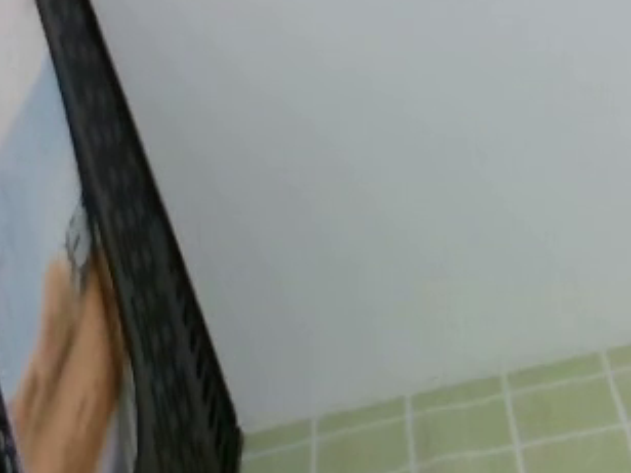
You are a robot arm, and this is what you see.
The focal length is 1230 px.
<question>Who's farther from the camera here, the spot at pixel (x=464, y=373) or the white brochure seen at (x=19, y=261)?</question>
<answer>spot at pixel (x=464, y=373)</answer>
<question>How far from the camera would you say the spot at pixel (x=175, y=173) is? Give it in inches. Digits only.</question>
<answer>21.2</answer>
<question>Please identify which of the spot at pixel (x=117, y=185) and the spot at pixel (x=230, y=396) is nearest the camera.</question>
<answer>spot at pixel (x=117, y=185)</answer>
